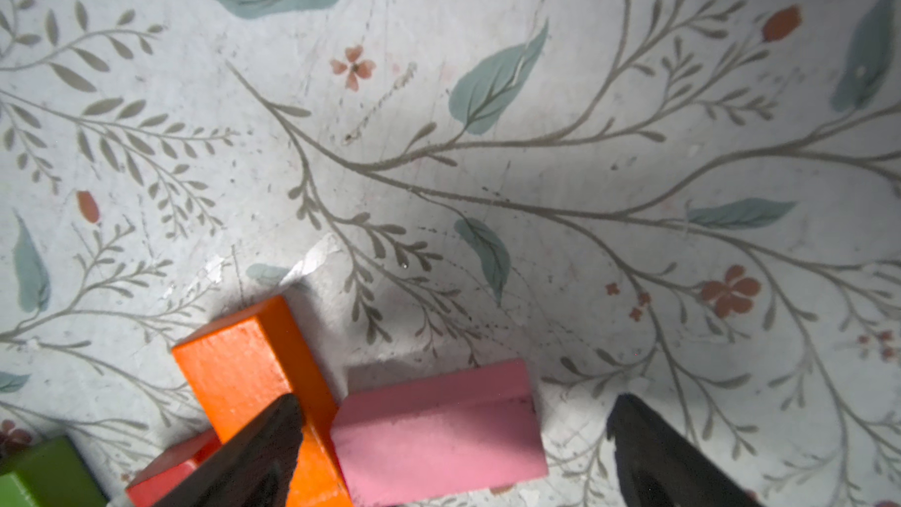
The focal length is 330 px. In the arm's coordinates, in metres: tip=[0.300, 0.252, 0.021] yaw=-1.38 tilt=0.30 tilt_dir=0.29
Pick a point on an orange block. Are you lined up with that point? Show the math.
Orange block: pixel (252, 359)
Spot straight below the gripper: (463, 413)
Error right in the image: about -0.059 m
Error up in the image: about 0.015 m
Image right, in the arm's axes = (cos(yaw), sin(yaw)) = (cos(-1.38), sin(-1.38)) = (0.190, -0.982)
Image up, in the arm's axes = (-sin(yaw), cos(yaw)) = (0.982, 0.190)
Move = error right * image right + error up * image up = -0.059 * (0.190, -0.982) + 0.015 * (0.982, 0.190) = (0.004, 0.061) m
Goal = tip + move = (0.300, 0.252) + (0.004, 0.061) = (0.304, 0.313) m
Length of the move = sqrt(0.004^2 + 0.061^2) = 0.061 m
Lined up (within 0.02 m)? 0.061 >= 0.02, so no
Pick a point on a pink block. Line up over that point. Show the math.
Pink block: pixel (437, 440)
Spot straight below the gripper: (463, 413)
Error right in the image: about -0.008 m
Error up in the image: about -0.008 m
Image right, in the arm's axes = (cos(yaw), sin(yaw)) = (cos(-1.38), sin(-1.38)) = (0.190, -0.982)
Image up, in the arm's axes = (-sin(yaw), cos(yaw)) = (0.982, 0.190)
Move = error right * image right + error up * image up = -0.008 * (0.190, -0.982) + (-0.008) * (0.982, 0.190) = (-0.009, 0.006) m
Goal = tip + move = (0.300, 0.252) + (-0.009, 0.006) = (0.291, 0.258) m
Length of the move = sqrt((-0.009)^2 + 0.006^2) = 0.011 m
Lined up before the move (within 0.02 m)? 0.011 < 0.02, so yes
